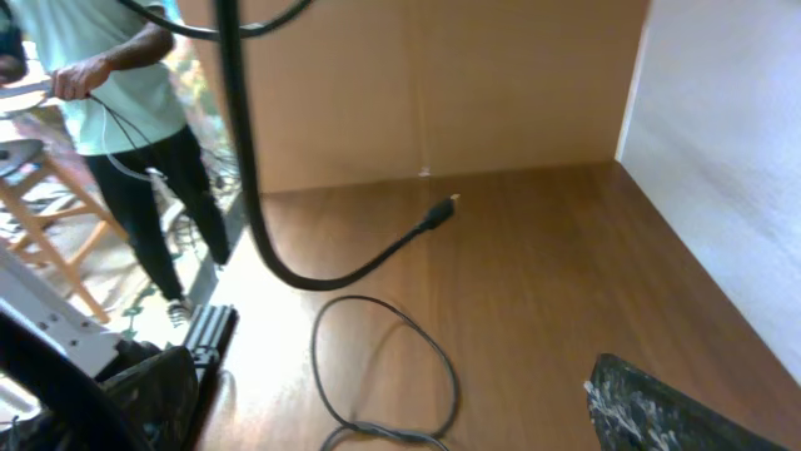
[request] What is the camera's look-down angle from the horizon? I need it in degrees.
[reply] around 39 deg
